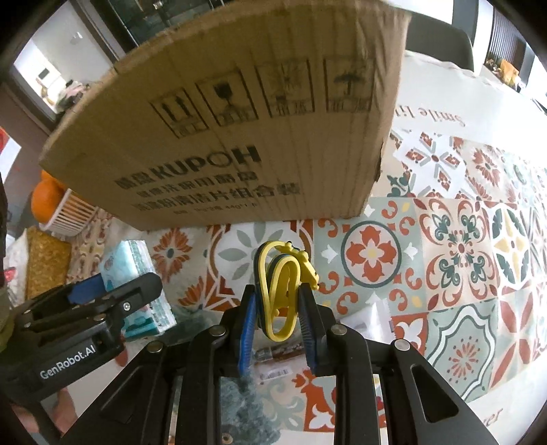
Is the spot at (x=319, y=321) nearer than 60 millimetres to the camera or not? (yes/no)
No
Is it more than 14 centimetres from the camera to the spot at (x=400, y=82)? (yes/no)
Yes
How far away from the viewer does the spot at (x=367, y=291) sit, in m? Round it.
Roughly 0.14 metres
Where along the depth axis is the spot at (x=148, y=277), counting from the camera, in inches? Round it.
Roughly 5 inches
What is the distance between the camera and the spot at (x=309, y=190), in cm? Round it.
Roughly 13 centimetres
